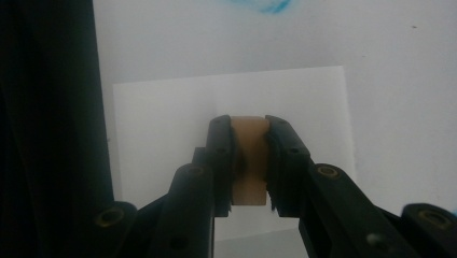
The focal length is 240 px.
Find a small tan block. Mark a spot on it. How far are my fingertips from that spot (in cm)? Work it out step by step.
Where the fingertips would meet: pixel (246, 142), depth ≈ 11.2 cm
Small tan block: pixel (249, 161), depth ≈ 10.1 cm
Ahead = object depth - fingertip depth = 10.1 - 11.2 = -1.1 cm
Right of the fingertips ≈ 0.0 cm
Down from the fingertips ≈ 0.8 cm
Distance = sqrt(ahead^2 + right^2 + down^2) = sqrt((-1.1)^2 + 0.0^2 + 0.8^2) = 1.4 cm
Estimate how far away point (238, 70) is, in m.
0.15
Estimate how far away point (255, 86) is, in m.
0.15
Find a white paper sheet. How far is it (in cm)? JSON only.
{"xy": [162, 133], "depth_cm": 14.5}
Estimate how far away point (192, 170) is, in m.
0.07
